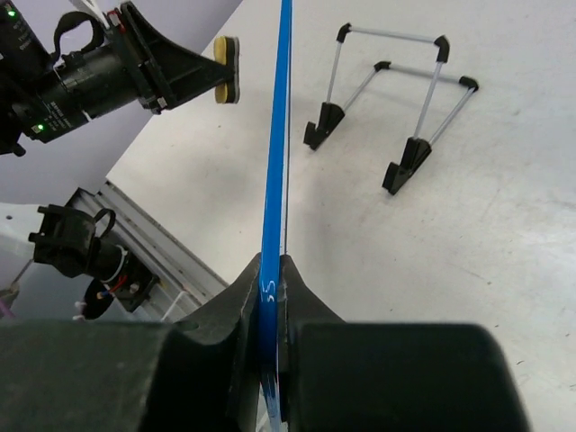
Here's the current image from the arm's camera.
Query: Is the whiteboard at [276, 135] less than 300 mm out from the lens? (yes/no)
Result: yes
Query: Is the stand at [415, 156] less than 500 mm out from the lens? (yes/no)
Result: yes
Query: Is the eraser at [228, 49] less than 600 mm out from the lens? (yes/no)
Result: yes
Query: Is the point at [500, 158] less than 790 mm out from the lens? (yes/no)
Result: yes
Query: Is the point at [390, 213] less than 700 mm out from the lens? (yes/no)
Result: yes
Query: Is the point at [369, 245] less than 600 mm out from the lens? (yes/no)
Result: yes
